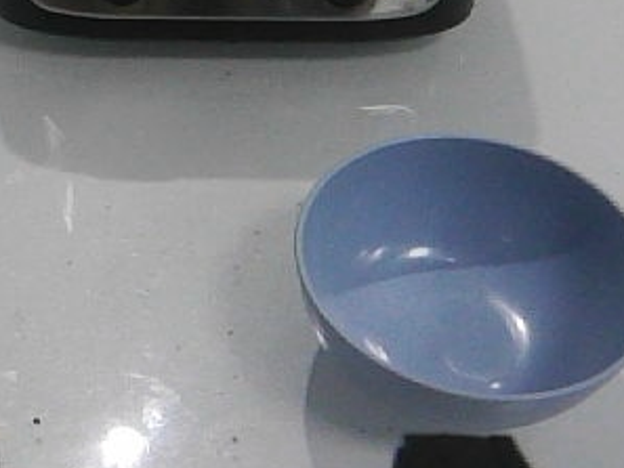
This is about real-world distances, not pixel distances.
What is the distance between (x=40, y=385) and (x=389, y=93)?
0.812 ft

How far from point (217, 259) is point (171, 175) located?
58 millimetres

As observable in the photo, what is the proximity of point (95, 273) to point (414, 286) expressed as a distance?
0.458 feet

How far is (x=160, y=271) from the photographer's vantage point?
0.452 m

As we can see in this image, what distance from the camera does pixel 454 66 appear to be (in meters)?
0.571

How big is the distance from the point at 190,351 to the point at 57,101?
6.86 inches

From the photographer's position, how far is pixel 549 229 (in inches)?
17.53

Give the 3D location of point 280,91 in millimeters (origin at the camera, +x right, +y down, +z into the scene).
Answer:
(-17, -75, 544)

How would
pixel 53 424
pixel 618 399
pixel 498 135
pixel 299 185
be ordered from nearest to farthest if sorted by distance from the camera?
pixel 53 424 < pixel 618 399 < pixel 299 185 < pixel 498 135

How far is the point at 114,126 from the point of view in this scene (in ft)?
1.686

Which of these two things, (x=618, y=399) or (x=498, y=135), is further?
(x=498, y=135)

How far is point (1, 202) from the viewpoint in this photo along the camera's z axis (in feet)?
1.550

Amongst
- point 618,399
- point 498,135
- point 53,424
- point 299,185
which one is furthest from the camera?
point 498,135

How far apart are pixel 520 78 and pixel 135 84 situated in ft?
0.671

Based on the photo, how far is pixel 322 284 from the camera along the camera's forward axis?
42.8cm

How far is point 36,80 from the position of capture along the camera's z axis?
21.04 inches

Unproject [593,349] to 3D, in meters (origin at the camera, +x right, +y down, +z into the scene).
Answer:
(0.105, 0.044, 0.401)

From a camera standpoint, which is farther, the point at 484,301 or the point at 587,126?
the point at 587,126

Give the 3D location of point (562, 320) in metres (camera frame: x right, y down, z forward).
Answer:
(0.100, 0.035, 0.430)

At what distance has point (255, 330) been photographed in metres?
0.435

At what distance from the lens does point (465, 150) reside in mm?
445

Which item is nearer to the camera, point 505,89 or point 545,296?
point 545,296

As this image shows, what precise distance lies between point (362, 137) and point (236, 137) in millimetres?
63
